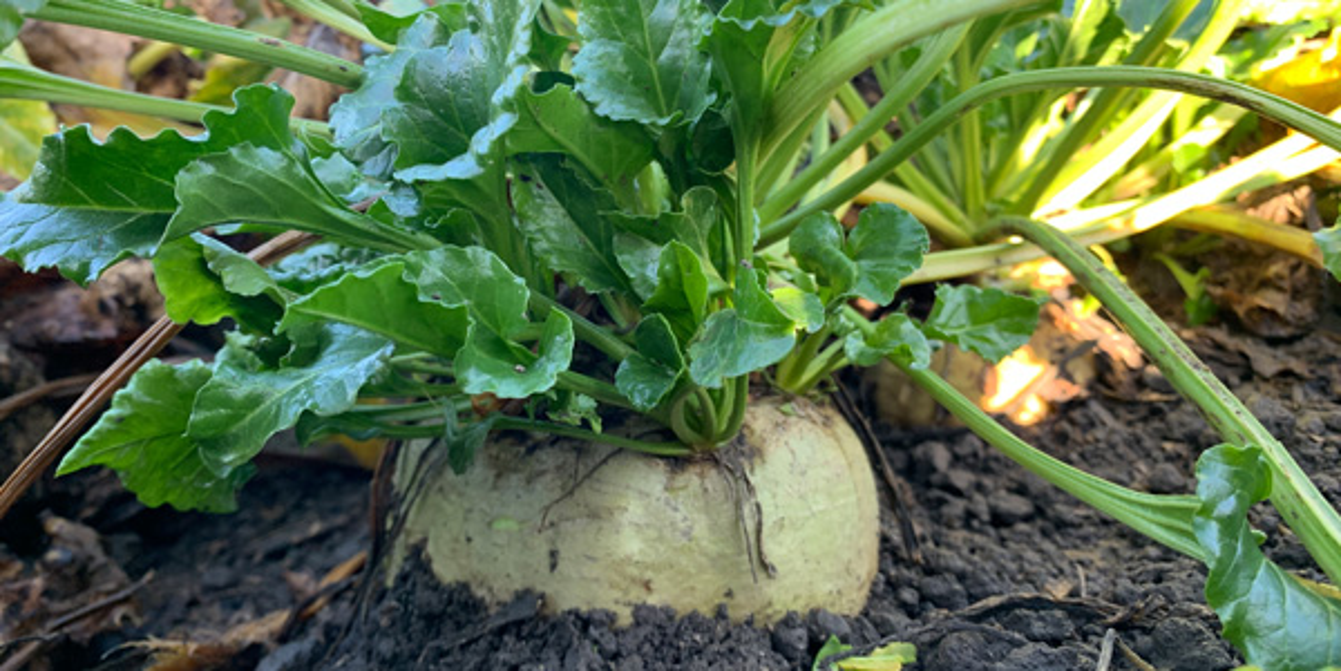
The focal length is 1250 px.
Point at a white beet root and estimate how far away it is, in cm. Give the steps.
Pixel: (662, 524)
Edge pixels: (407, 528), (877, 515)
Apparent size = sqrt((877 - 407)**2 + (528 - 515)**2) = 470 px
Real size ~ 13.3 cm
Depth = focal length * real size / apparent size = 1250 * 13.3 / 470 = 35.4 cm
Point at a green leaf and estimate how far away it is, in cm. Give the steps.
Pixel: (271, 200)
Edge pixels: (177, 180), (421, 244)
Apparent size = sqrt((421 - 177)**2 + (244 - 180)**2) = 252 px
Real size ~ 5.8 cm
Depth = focal length * real size / apparent size = 1250 * 5.8 / 252 = 28.8 cm
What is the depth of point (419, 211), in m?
0.312
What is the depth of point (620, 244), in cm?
30.8
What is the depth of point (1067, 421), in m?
0.457
